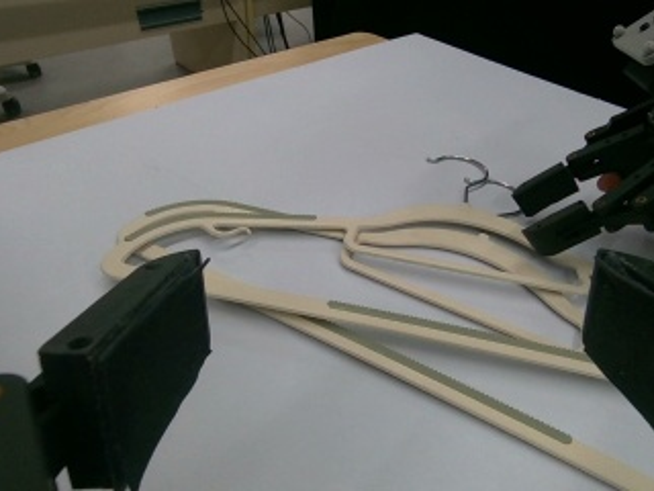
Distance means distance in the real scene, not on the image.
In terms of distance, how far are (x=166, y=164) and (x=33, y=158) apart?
10.2 centimetres

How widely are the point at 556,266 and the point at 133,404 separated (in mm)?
280

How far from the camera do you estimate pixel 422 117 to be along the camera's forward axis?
0.437m

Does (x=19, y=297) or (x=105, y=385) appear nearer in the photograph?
(x=105, y=385)

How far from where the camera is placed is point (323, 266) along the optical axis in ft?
0.910

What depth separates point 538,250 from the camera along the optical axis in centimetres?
27.1

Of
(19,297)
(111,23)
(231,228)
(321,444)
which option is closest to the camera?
(321,444)

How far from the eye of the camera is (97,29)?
1.284 meters

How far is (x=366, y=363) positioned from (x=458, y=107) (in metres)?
0.331

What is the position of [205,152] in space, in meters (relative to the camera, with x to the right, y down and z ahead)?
(-0.100, -0.077, 0.371)

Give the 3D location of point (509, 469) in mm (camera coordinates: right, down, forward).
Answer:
(80, 98, 189)

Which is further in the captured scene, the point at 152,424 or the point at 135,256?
the point at 135,256

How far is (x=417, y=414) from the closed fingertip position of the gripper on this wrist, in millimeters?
123

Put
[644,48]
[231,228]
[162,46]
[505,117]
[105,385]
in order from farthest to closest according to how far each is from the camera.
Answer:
[162,46]
[505,117]
[231,228]
[644,48]
[105,385]

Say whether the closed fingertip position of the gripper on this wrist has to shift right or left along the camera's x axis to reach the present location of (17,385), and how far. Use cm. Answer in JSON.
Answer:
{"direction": "left", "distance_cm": 5.9}

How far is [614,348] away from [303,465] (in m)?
0.145

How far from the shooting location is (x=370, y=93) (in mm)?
474

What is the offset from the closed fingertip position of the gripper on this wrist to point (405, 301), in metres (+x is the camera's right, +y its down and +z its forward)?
(0.030, 0.027, 0.147)

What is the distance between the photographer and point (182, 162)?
358mm

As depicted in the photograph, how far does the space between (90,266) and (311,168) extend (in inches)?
6.84

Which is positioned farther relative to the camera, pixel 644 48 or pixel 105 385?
pixel 644 48

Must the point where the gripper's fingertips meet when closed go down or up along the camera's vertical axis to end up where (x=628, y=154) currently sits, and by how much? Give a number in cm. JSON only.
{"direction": "up", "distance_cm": 6.4}

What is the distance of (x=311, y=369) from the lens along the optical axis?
0.224 meters

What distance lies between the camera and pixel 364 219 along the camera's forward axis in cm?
30.7

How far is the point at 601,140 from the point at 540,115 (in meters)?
0.186

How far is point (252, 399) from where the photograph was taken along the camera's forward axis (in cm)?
21.0

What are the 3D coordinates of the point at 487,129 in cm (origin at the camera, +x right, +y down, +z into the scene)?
(15.7, -11.3, 42.4)
